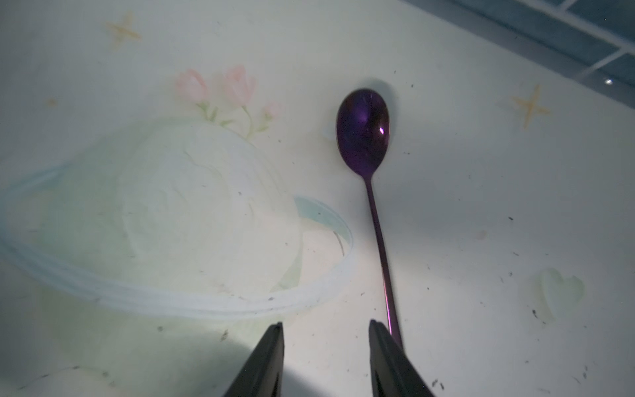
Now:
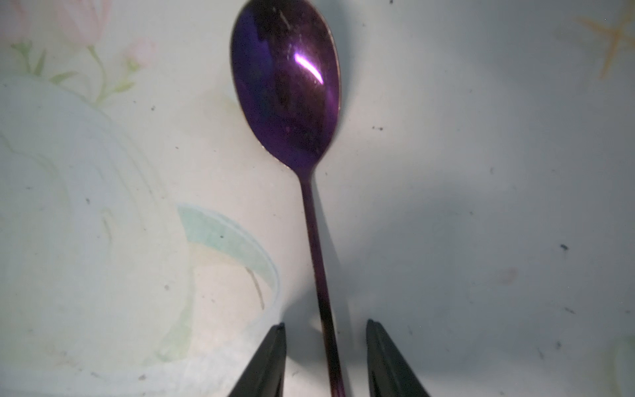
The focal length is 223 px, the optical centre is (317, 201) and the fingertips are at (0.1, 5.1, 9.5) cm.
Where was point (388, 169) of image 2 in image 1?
[413, 175]
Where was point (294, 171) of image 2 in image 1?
[362, 176]
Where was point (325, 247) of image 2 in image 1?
[380, 218]
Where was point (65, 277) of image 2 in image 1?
[224, 238]
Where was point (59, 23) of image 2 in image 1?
[226, 93]
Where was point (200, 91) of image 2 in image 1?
[306, 131]
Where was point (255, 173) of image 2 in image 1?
[338, 177]
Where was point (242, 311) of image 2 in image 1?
[331, 257]
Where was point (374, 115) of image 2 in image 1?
[404, 146]
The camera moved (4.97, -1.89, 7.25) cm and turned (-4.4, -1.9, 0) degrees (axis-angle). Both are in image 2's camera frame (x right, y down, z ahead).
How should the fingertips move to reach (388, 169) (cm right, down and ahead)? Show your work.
Match in image 1: (413, 175)
Lens distortion: small
With the camera's turn undone = (413, 175) rotated by (4.4, 1.9, 0) degrees = (423, 157)
Disparity in x = 423 − 388 = 35 px
Pixels from centre = 423 − 317 = 106 px
Depth = (focal length × move right − pixels from centre × move ahead) ÷ disparity = (223 × 4.97 − 106 × 7.25) ÷ 35 = (1108.31 − 768.5) ÷ 35 = 339.81 ÷ 35 = 9.7 cm
Right of the camera = (x − centre x) × depth ÷ focal length = (388 − 317) × 9.7 ÷ 223 = 3.1 cm
Down from the camera = (y − centre y) × depth ÷ focal length = (169 − 201) × 9.7 ÷ 223 = -1.4 cm
From the fingertips = (right, down, depth) − fingertips = (3.1, -1.4, 9.7) − (0.1, 5.1, 9.5) = (3.0, -6.5, 0.2) cm
Between the fingers? no
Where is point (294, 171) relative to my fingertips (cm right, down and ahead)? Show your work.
Match in image 1: (362, 176)
Lens distortion: small
With the camera's turn undone = (362, 176) rotated by (4.4, 1.9, 0) degrees = (370, 158)
Disparity in x = 370 − 294 = 76 px
Pixels from centre = 370 − 317 = 53 px
Depth = (focal length × move right − pixels from centre × move ahead) ÷ disparity = (223 × 4.97 − 53 × 7.25) ÷ 76 = (1108.31 − 384.25) ÷ 76 = 724.06 ÷ 76 = 9.5 cm
Right of the camera = (x − centre x) × depth ÷ focal length = (294 − 317) × 9.5 ÷ 223 = -1.0 cm
Down from the camera = (y − centre y) × depth ÷ focal length = (171 − 201) × 9.5 ÷ 223 = -1.3 cm
From the fingertips = (right, down, depth) − fingertips = (-1.0, -1.3, 9.5) − (0.1, 5.1, 9.5) = (-1.1, -6.4, 0.0) cm
Between the fingers? no
